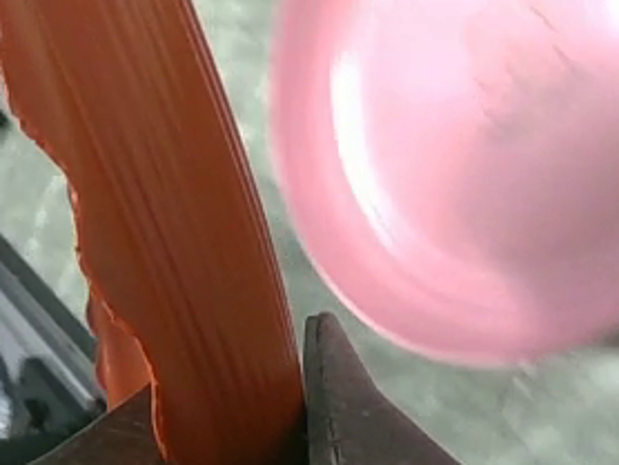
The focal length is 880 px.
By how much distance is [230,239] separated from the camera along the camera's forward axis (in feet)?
0.310

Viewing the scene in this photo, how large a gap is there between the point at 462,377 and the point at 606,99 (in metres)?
0.107

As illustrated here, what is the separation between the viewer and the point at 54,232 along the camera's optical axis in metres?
0.566

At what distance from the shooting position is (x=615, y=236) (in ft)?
0.867

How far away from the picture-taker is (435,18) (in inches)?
12.71

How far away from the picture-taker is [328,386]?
0.105m

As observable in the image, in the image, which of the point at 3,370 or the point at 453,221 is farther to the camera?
the point at 3,370

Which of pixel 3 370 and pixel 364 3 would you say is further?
pixel 3 370

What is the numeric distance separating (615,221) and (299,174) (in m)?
0.127

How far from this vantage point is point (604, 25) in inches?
10.61

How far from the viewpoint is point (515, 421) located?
0.951 feet

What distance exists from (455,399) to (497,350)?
0.105 feet

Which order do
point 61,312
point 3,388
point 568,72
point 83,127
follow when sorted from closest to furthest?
point 83,127 → point 568,72 → point 61,312 → point 3,388

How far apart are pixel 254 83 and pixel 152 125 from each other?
32.4cm

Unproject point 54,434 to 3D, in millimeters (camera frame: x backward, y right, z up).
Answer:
(-498, -146, -115)

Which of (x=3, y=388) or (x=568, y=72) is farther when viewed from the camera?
(x=3, y=388)

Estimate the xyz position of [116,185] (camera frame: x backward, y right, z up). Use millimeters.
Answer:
(-84, -19, 5)

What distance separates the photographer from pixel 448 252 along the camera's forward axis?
31.5cm

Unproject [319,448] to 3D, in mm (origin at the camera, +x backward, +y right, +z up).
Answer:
(-89, 1, -22)

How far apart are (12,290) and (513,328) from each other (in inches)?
16.76

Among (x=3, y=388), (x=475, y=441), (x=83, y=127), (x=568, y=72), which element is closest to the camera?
(x=83, y=127)

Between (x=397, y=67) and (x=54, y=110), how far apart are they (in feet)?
0.880

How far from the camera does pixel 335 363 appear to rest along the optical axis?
11.5cm
